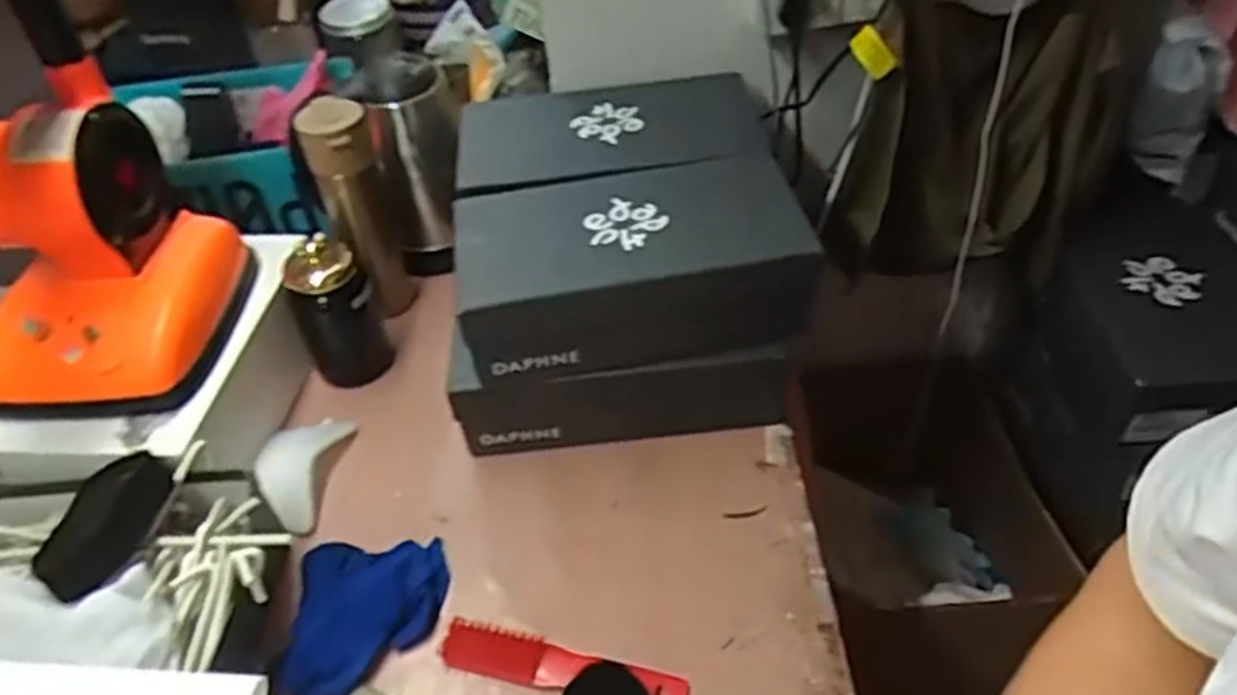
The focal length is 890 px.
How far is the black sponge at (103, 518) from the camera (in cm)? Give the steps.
Endpoints: (155, 456), (59, 600)
Real size ≈ 12.6 cm
Size in pixels = sqrt((155 - 59)^2 + (600 - 456)^2) = 173 px
Distance from the camera = focal length * real size / size in pixels = 890 * 12.6 / 173 = 64.8 cm
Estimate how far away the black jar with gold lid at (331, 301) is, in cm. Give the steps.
Endpoints: (306, 239), (367, 384)
Real size ≈ 15.8 cm
Size in pixels = sqrt((367 - 306)^2 + (384 - 239)^2) = 157 px
Distance from the camera = focal length * real size / size in pixels = 890 * 15.8 / 157 = 89.6 cm
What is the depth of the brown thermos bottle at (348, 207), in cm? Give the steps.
Endpoints: (316, 97), (404, 313)
Real size ≈ 24.3 cm
Size in pixels = sqrt((404 - 316)^2 + (313 - 97)^2) = 233 px
Distance from the camera = focal length * real size / size in pixels = 890 * 24.3 / 233 = 92.8 cm
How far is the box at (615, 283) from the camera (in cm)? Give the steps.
Endpoints: (456, 302), (821, 248)
Real size ≈ 32.6 cm
Size in pixels = sqrt((821 - 456)^2 + (302 - 248)^2) = 369 px
Distance from the camera = focal length * real size / size in pixels = 890 * 32.6 / 369 = 78.6 cm
